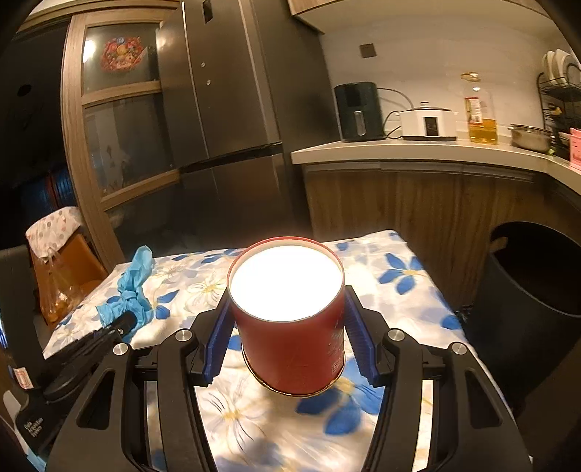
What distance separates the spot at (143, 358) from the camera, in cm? about 6.3 centimetres
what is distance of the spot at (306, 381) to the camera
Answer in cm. about 11.1 centimetres
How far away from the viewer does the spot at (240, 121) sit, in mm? about 777 millimetres
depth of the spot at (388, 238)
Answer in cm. about 43.7 centimetres
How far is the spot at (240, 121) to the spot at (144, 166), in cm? about 70.7 centimetres
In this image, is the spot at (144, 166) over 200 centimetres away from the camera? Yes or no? no
